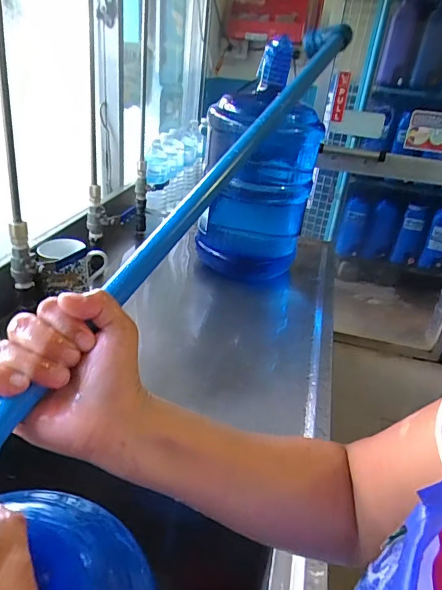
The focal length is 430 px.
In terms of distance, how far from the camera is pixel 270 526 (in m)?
0.316

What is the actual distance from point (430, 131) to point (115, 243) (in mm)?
1335

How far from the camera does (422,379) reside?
2.183 m

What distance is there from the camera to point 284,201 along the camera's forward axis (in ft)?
3.249

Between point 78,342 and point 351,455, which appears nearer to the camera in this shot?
point 78,342

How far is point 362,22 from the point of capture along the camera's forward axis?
2131 mm

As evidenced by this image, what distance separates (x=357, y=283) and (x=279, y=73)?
6.853 feet

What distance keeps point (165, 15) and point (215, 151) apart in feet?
2.939

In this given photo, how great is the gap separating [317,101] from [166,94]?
85.8 centimetres

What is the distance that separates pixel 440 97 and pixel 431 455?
93.31 inches

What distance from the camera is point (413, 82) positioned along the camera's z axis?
2179 mm

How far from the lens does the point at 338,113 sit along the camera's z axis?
176.4 centimetres

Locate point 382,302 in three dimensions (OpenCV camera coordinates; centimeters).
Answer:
(102.7, 4.5, 272.8)

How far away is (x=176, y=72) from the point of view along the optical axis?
1.489 meters

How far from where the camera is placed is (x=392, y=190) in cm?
261.8

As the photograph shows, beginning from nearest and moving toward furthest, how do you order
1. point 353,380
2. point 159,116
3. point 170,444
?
point 170,444
point 159,116
point 353,380

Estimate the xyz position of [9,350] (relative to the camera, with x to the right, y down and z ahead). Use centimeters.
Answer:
(-13.3, 3.5, 27.1)

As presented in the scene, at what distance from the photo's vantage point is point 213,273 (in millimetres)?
1003

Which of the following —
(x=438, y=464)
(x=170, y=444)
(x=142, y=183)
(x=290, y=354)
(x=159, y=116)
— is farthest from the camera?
(x=159, y=116)

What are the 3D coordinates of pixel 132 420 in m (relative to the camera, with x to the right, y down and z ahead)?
(-0.057, 0.082, 0.279)

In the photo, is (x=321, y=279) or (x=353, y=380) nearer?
(x=321, y=279)

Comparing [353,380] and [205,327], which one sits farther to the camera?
[353,380]

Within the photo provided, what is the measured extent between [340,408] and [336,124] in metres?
1.432
